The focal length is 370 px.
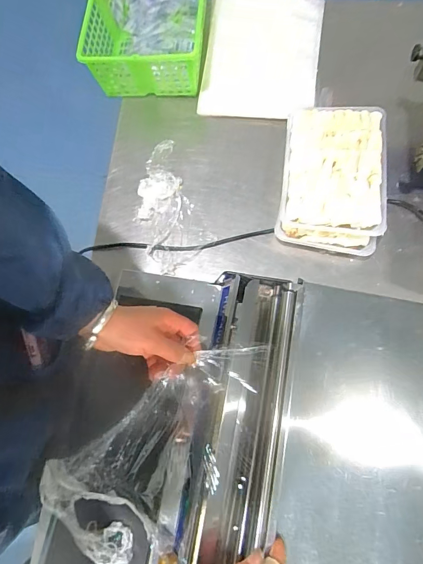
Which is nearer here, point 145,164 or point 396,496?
point 396,496

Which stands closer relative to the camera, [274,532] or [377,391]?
[274,532]

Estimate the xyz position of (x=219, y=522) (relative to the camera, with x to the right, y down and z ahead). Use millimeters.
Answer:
(9, 268, 407)

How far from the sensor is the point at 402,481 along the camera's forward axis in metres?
0.422

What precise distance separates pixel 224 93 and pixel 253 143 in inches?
4.60

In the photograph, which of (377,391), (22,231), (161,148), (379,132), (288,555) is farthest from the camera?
(161,148)

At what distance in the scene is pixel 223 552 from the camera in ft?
1.296

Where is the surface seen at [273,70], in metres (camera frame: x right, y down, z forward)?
(0.121, -0.414, 0.716)

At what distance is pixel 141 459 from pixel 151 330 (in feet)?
0.551

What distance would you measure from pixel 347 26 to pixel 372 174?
16.56 inches

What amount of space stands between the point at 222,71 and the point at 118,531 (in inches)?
30.62

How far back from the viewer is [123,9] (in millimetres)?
810

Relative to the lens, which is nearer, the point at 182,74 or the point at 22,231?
the point at 22,231

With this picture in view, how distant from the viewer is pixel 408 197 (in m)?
0.664

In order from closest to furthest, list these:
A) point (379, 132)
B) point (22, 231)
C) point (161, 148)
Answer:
point (22, 231)
point (379, 132)
point (161, 148)

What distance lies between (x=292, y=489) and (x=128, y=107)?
695 millimetres

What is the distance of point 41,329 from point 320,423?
334 millimetres

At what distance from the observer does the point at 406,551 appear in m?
0.400

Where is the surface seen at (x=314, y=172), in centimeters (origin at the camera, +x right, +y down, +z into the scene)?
(17.3, -18.4, 61.5)

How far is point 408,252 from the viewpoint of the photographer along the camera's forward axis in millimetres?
638

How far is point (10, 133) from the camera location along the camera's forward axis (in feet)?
3.417

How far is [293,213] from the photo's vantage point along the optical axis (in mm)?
588

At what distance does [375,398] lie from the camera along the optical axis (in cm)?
45.2
